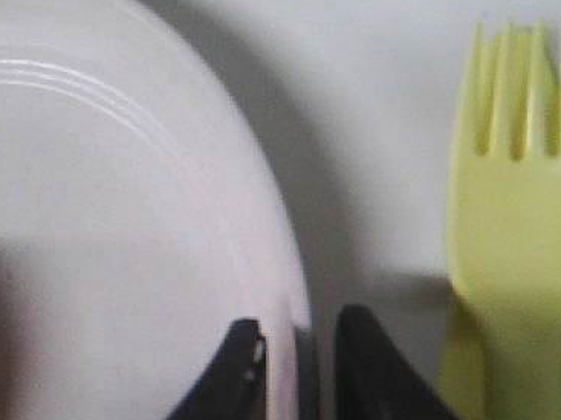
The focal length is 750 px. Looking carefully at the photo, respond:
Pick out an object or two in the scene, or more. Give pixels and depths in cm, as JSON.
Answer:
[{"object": "pale yellow plastic fork", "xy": [517, 258], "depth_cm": 12.6}]

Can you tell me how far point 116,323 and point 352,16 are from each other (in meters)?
0.080

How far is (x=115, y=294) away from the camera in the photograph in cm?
15.5

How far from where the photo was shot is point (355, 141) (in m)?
0.150

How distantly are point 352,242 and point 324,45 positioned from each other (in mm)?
43

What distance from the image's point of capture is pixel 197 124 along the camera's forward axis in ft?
0.486

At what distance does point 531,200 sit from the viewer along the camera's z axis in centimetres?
12.8

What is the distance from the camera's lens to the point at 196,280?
14.9 cm

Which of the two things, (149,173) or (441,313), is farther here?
(149,173)

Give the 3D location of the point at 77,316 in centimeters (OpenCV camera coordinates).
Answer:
(-4.1, 2.2, 15.6)

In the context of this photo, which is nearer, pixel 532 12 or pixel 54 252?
pixel 532 12

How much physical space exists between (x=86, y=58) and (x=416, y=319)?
88mm

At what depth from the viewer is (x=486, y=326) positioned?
0.125 metres

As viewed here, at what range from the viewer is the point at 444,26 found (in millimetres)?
149

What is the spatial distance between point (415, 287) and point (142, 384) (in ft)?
0.182

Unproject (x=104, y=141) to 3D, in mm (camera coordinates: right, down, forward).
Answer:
(-38, -15, 163)

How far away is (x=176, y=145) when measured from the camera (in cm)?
15.3
